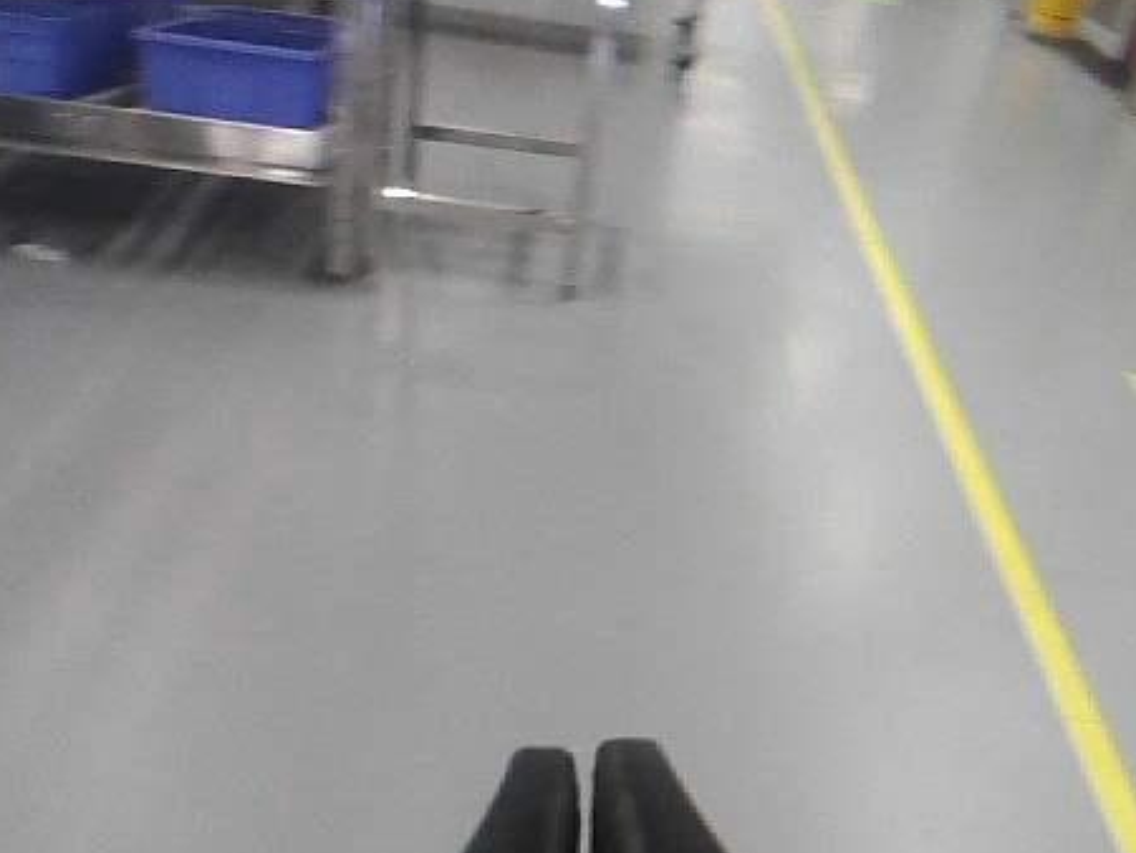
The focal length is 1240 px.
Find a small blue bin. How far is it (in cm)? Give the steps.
Pixel: (230, 64)
Opposite edges: (140, 53), (328, 74)
Size in the image = √((328 - 140)² + (74 - 53)²) = 189 px
Real size ≈ 35.0 cm
Distance = focal length × real size / size in the image = 1240 × 35.0 / 189 = 229.6 cm
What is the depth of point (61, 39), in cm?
242.8
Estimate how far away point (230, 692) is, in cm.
158.0
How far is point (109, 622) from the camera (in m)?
1.670
